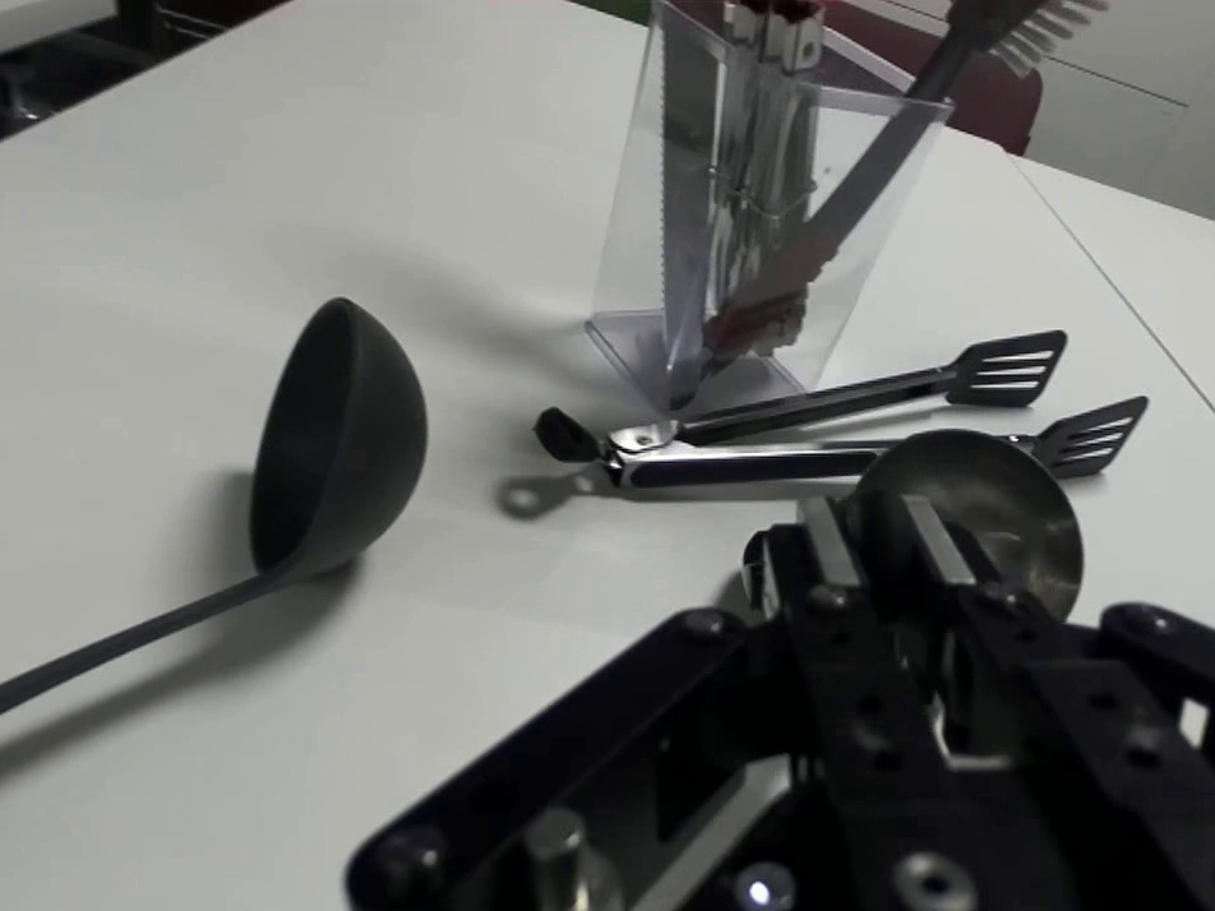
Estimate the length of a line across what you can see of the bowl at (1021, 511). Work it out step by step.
Physical span ≈ 7.9 cm
Opposite edges: (889, 449), (1083, 558)
Apparent span = √((1083 − 889)² + (558 − 449)²) = 223 px
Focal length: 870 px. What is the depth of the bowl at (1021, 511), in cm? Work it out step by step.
Depth = focal length × physical span / apparent span = 870 × 7.9 / 223 = 30.8 cm
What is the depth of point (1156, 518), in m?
0.48
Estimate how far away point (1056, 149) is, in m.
1.91
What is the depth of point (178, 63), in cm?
57.0
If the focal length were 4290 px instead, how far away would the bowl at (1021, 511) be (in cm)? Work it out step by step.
Depth = focal length × physical span / apparent span = 4290 × 7.9 / 223 = 152.0 cm
